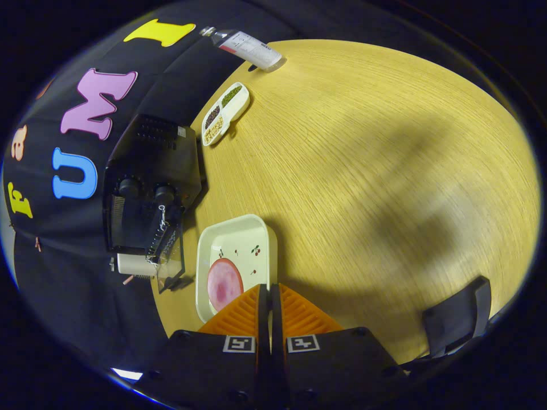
1. Am I right that pixel (x=400, y=127) is closer to the camera than pixel (x=211, y=116), or not? (yes/no)
Yes.
2. Q: distance between pixel (x=219, y=108) and pixel (x=229, y=81)?
From pixel (x=219, y=108) to pixel (x=229, y=81) it is 185 mm.
3. Which one is more in the foreground, pixel (x=229, y=81) or pixel (x=334, y=85)?
From the camera's viewpoint, the closer of pixel (x=229, y=81) and pixel (x=334, y=85) is pixel (x=334, y=85).
